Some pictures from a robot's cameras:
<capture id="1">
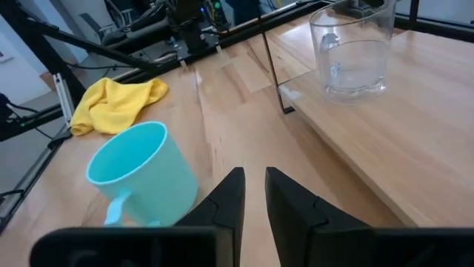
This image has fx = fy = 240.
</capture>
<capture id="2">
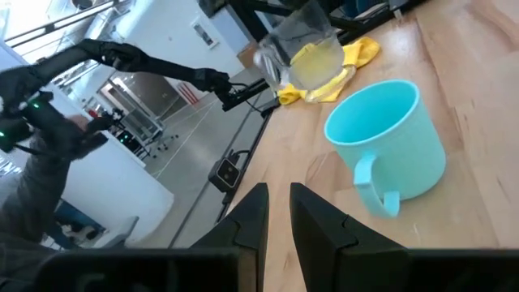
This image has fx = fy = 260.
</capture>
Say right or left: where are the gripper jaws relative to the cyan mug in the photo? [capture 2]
Left
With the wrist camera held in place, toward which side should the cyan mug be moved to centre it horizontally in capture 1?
Right
